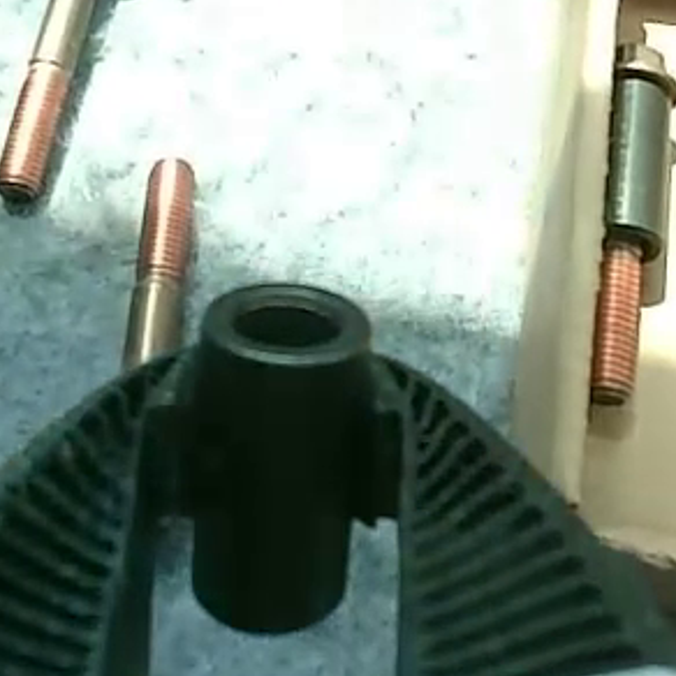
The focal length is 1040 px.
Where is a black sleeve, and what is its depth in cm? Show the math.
Pixel: (278, 485)
Edge pixels: (282, 285), (290, 630)
Span in the image = sqrt((290 - 282)^2 + (630 - 285)^2) = 345 px
Real span: about 3.9 cm
Depth = focal length * real span / span in the image = 1040 * 3.9 / 345 = 11.8 cm
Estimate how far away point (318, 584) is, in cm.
11.7
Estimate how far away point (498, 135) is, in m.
0.22
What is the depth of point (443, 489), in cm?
10.1
